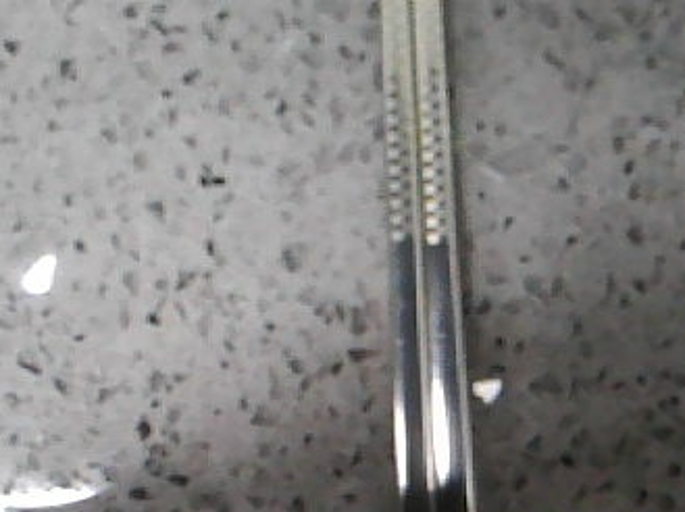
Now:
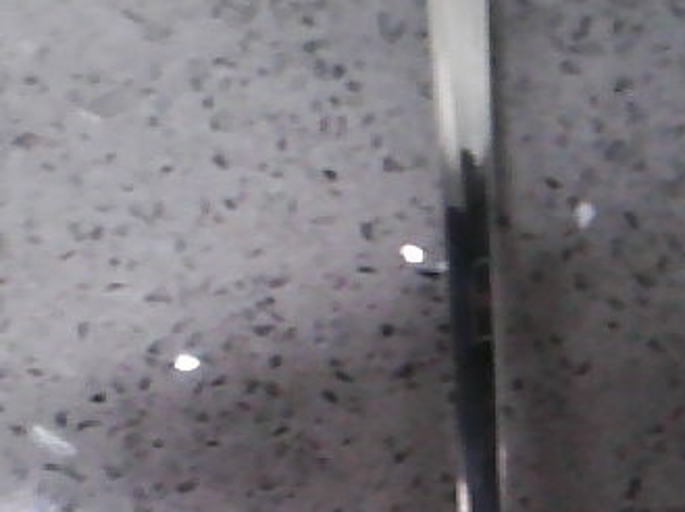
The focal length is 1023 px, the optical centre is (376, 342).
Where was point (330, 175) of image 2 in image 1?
out of view
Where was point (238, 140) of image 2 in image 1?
[666, 214]
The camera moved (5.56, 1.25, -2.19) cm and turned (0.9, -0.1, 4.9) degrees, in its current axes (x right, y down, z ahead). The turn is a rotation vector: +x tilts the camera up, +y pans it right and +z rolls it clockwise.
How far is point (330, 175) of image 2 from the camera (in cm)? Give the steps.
Same point in image 1: out of view, so can't triangulate
Depth ≈ 15.2 cm
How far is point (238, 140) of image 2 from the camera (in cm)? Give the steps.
Same point in image 1: (666, 214)
Lens distortion: small
Corrected for the turn = (666, 214) rotated by (-0.9, 0.1, -4.9) degrees = (656, 206)
Shift in x = 656 − 238 = 418 px
Pixels from centre = 656 − 376 = 280 px
Depth = (focal length × move right − pixels from centre × move ahead) ÷ shift = (1023 × 5.56 − 280 × (-2.19)) ÷ 418 = (5687.88 − (-613.2)) ÷ 418 = 6301.08 ÷ 418 = 15.1 cm
